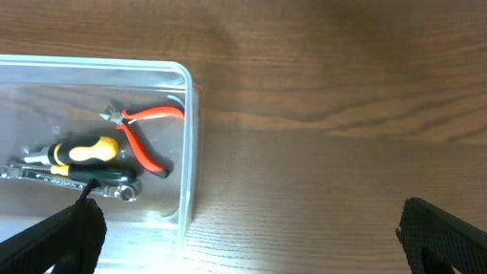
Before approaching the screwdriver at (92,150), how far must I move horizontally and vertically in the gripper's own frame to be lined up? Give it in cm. The gripper should go 17.5 cm to the left and 11.1 cm down.
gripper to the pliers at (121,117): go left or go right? Looks like left.
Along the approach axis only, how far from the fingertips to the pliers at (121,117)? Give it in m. About 0.257 m, forward only.
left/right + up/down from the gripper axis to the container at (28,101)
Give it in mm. Aligning the claw with the container at (28,101) in the gripper frame takes 272 mm to the left and 75 mm down.
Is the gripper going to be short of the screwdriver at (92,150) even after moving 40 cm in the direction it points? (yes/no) No.
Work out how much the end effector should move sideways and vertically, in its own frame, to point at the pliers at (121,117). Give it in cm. In the tool frame, pointing the fingers straight at the pliers at (121,117) calls for a shift of 15.3 cm to the left and 8.9 cm down.
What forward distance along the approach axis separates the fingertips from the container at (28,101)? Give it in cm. Something like 27.1 cm.
